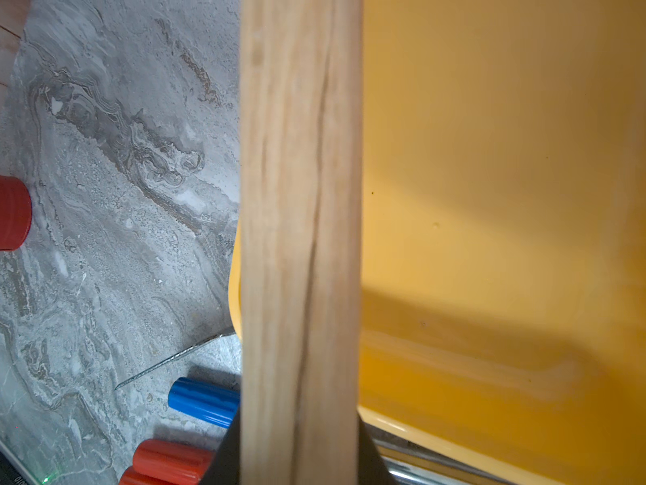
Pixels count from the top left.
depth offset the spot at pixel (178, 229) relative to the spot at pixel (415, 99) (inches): 2
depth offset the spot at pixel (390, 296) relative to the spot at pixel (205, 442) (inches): -2
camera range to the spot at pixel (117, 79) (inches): 11
